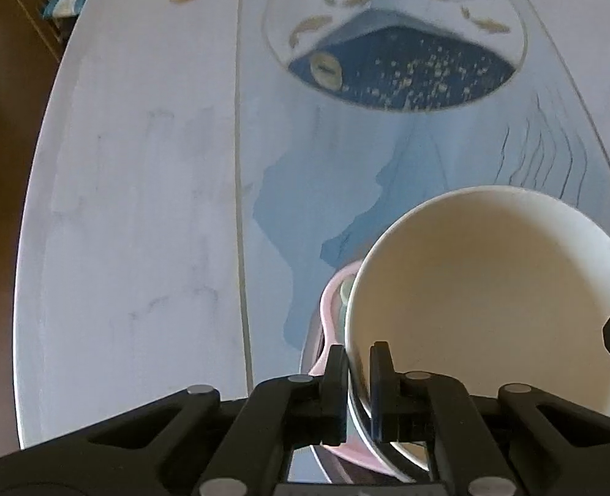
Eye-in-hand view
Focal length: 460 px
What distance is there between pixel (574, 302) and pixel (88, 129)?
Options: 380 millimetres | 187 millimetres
380 millimetres
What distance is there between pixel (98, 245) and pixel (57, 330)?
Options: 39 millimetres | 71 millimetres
71 millimetres
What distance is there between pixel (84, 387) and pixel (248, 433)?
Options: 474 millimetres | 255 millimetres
255 millimetres
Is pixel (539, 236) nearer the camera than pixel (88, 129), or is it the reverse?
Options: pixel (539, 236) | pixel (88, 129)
pixel (539, 236)
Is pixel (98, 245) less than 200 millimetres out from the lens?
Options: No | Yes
No
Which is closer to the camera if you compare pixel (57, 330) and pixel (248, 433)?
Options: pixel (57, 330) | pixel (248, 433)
pixel (248, 433)
